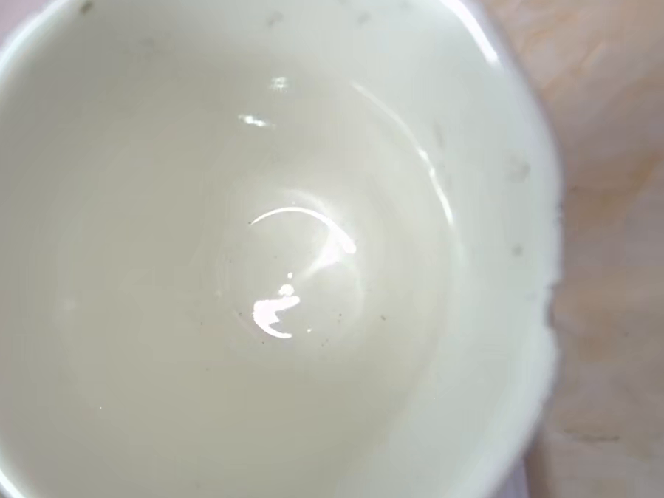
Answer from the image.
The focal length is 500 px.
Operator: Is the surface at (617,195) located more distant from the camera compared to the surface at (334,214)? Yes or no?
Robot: yes
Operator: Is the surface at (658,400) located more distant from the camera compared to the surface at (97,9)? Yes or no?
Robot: yes
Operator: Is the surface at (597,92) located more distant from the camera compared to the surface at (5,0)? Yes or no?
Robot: no
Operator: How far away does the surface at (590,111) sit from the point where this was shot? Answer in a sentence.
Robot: From where the picture was taken, the surface at (590,111) is about 0.313 meters away.
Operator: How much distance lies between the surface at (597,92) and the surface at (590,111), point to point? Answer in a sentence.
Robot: distance from the surface at (597,92) to the surface at (590,111) is roughly 0.013 meters
